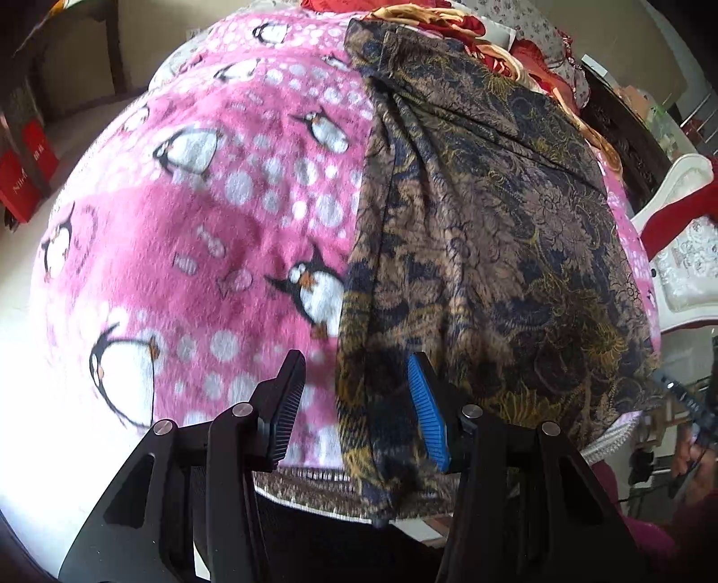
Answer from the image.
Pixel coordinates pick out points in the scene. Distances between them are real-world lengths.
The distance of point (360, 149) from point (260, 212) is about 0.102 m.
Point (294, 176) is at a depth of 0.172 m.
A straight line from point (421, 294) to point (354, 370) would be 0.059 m long.
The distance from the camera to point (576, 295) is 0.213 m.
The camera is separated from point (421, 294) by 0.159 m.
